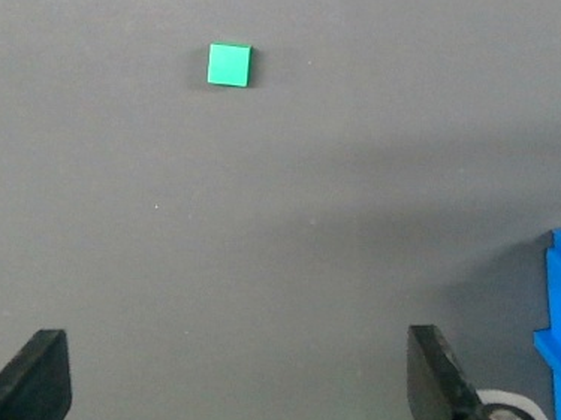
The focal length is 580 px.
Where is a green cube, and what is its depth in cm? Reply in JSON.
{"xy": [228, 57], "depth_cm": 53.0}
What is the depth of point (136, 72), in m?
0.56
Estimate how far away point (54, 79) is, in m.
0.56
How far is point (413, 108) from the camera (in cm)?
56.4
